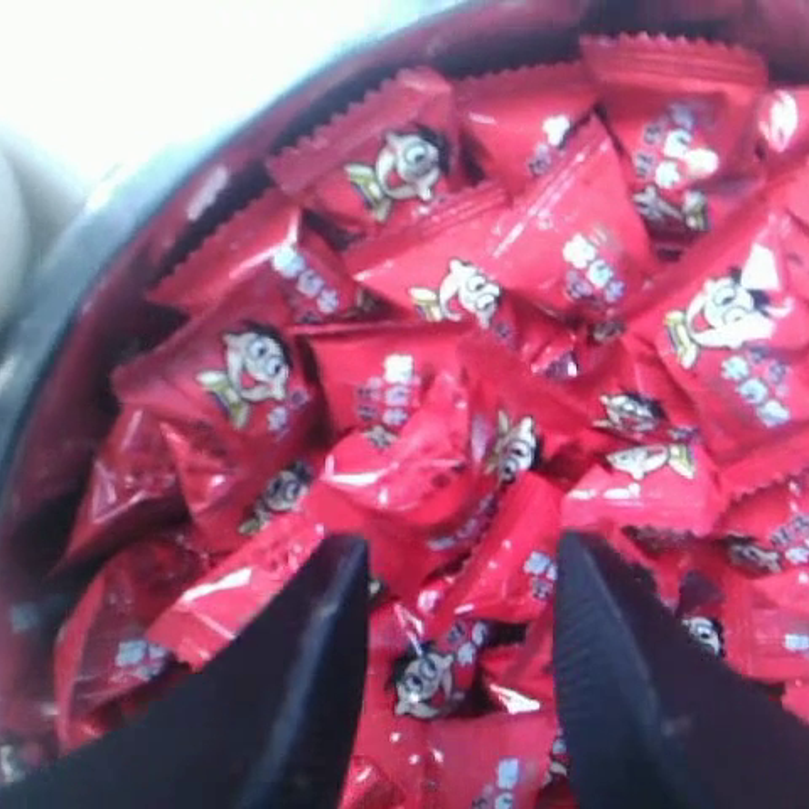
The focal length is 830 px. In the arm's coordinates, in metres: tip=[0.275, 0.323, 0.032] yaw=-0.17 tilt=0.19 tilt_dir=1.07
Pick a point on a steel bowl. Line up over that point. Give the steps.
Steel bowl: pixel (42, 412)
Spot straight below the gripper: (459, 553)
Offset right in the picture ~ -0.062 m
Offset up in the picture ~ 0.023 m
Picture right, in the arm's axes = (cos(yaw), sin(yaw)) = (cos(-0.17), sin(-0.17)) = (0.986, -0.169)
Picture up, in the arm's axes = (-sin(yaw), cos(yaw)) = (0.169, 0.986)
Move = offset right * picture right + offset up * picture up = -0.062 * (0.986, -0.169) + 0.023 * (0.169, 0.986) = (-0.057, 0.033) m
Target = tip + move = (0.275, 0.323) + (-0.057, 0.033) = (0.218, 0.356) m
Length of the move = sqrt((-0.057)**2 + 0.033**2) = 0.066 m
Lined up before the move (within 0.02 m)? 0.066 >= 0.02, so no
